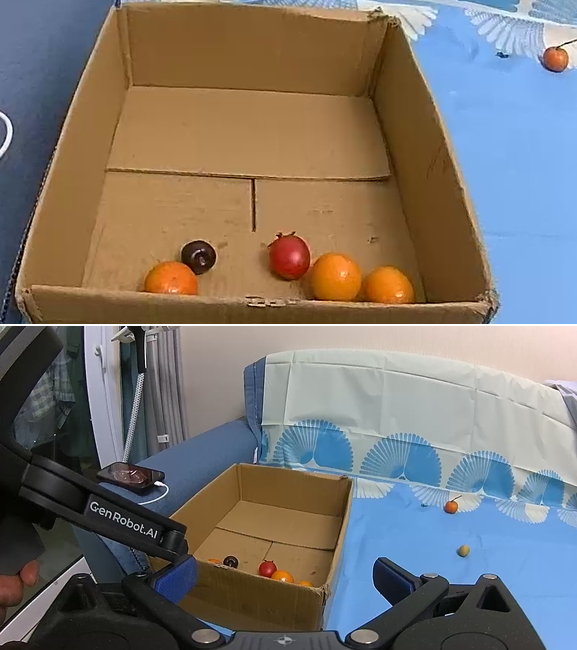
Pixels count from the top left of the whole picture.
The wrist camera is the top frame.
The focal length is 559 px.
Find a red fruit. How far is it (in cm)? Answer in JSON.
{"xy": [289, 255], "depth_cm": 41.5}
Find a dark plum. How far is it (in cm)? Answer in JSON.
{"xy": [199, 255], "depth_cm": 41.8}
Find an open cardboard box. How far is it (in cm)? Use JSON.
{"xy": [60, 205], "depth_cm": 37.6}
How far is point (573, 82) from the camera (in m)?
0.657
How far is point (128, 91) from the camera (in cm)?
57.6
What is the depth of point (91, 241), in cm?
44.9
